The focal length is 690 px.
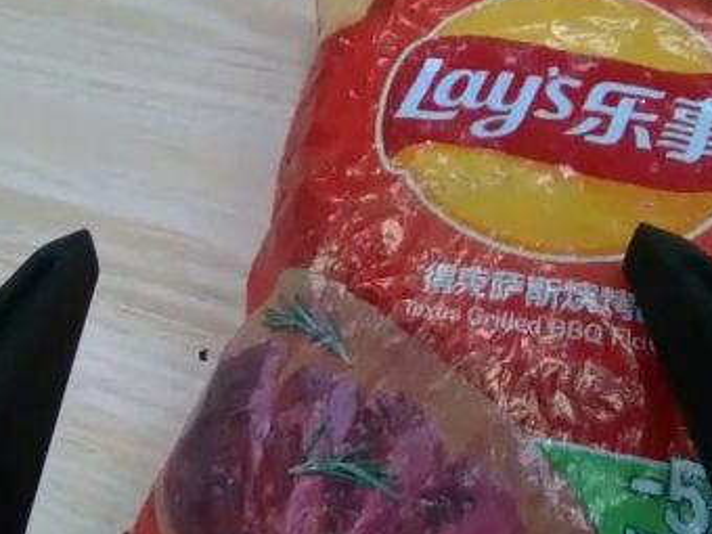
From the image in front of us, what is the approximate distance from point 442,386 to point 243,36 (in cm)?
14.7

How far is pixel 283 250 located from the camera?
0.487ft

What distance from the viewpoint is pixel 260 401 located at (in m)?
0.14

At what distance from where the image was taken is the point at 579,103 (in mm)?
149

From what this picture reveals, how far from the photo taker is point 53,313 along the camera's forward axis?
97mm

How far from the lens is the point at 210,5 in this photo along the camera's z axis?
0.748 feet

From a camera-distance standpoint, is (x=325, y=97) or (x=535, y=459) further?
(x=325, y=97)

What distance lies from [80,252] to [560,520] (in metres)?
0.09

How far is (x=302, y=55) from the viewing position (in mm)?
219

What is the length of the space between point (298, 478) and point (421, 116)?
8.0 cm

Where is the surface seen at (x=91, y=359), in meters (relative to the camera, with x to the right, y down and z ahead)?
(-0.075, 0.026, 0.192)

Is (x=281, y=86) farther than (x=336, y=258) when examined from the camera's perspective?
Yes

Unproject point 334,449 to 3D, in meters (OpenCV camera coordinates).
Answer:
(-0.004, 0.034, 0.127)

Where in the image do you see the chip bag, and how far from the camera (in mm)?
(568, 300), 127 mm

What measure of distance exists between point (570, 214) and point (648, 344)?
2.9cm

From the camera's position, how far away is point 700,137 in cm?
14.4

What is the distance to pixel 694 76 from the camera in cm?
15.2

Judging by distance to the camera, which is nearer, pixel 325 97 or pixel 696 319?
pixel 696 319
